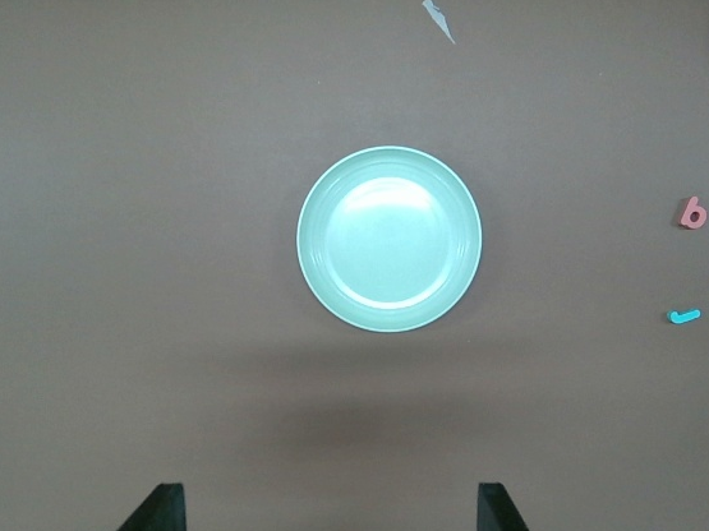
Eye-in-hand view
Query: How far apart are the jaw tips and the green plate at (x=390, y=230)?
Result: around 413 mm
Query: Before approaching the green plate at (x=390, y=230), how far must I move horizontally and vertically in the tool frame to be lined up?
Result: 38 mm to the right / 113 mm up
